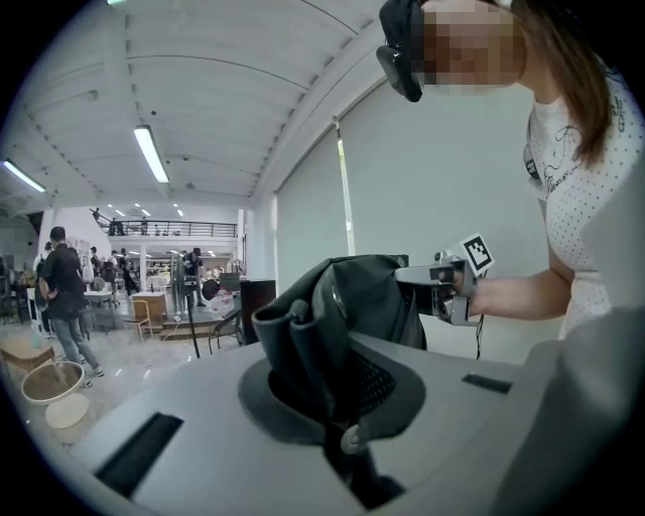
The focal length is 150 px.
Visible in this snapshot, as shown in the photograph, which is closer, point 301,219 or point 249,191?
point 301,219

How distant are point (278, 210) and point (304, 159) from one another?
1011mm

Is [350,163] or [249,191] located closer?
[350,163]

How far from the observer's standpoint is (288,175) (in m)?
2.131

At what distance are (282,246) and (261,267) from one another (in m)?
0.649

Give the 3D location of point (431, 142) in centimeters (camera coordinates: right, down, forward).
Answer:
(59.5, -63.3, 61.8)

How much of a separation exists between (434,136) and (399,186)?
0.365m

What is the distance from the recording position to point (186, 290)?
1256 mm

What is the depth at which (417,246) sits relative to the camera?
750 millimetres

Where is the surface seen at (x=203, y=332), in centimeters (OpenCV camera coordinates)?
(-221.4, 138.3, 216.8)

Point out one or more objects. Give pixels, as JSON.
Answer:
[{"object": "person", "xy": [63, 296]}]

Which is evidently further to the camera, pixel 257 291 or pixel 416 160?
pixel 257 291

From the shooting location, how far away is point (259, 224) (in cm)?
277.4

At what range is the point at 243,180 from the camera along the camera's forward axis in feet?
8.547

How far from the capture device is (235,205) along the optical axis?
10.198 feet

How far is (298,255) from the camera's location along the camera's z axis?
1.857m

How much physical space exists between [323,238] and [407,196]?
0.845m

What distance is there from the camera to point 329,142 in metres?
1.338
